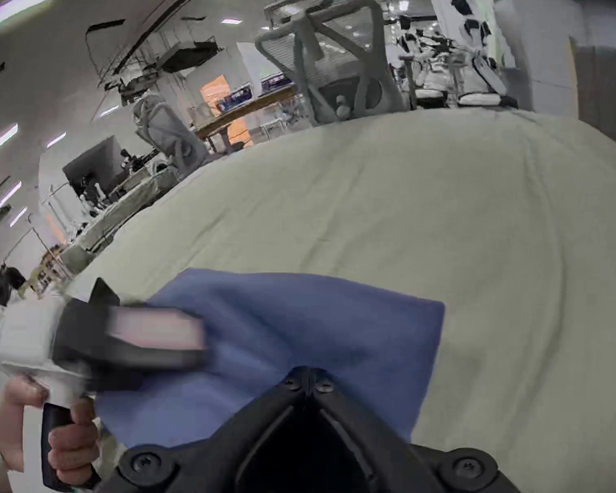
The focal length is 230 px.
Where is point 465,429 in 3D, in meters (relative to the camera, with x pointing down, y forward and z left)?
(0.099, 0.080, -0.088)

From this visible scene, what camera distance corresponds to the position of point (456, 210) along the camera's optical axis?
0.743 feet

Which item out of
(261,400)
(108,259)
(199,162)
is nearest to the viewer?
(261,400)

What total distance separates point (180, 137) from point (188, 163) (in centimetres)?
21.9

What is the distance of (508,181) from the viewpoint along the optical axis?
236 mm

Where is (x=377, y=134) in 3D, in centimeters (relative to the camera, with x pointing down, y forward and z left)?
(-30.3, 56.4, -18.4)

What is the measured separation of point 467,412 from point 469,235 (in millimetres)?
163

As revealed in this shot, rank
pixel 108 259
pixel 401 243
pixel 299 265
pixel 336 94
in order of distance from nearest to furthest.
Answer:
pixel 401 243, pixel 299 265, pixel 108 259, pixel 336 94

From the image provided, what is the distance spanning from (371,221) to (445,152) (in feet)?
0.829

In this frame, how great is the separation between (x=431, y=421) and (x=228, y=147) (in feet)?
6.492

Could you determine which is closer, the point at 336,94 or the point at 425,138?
the point at 425,138

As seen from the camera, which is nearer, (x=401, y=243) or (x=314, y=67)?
(x=401, y=243)

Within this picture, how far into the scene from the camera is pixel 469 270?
0.163m

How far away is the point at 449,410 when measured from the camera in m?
0.093

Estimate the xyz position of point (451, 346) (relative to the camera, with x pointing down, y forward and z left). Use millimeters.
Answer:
(64, 123, -95)

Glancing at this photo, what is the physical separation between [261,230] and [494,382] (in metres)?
0.311

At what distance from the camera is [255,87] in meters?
1.799

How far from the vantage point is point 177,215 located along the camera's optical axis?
0.576m

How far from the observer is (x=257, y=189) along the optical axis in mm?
478

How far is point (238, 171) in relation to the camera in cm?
71.5

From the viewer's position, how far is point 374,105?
867 millimetres

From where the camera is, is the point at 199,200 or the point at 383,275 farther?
the point at 199,200

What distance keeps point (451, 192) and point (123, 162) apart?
671.5 centimetres
